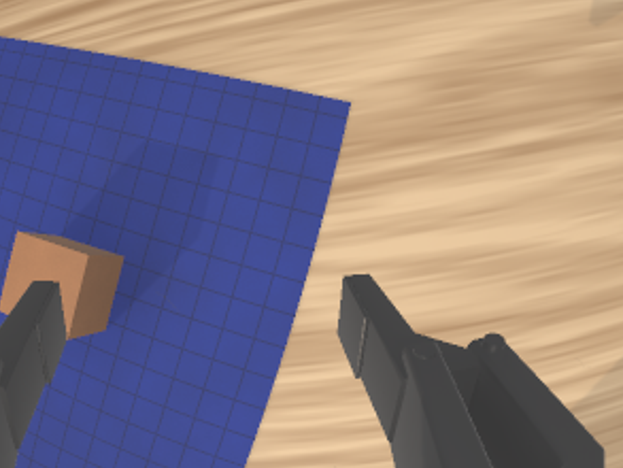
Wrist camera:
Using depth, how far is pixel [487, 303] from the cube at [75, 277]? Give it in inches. 6.8 inches
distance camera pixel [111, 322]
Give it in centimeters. 23.8 centimeters
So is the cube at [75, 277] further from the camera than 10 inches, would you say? No
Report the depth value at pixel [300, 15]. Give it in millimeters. 239 millimeters
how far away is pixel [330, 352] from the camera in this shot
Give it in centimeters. 23.2 centimeters
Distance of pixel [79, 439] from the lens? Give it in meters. 0.236 meters
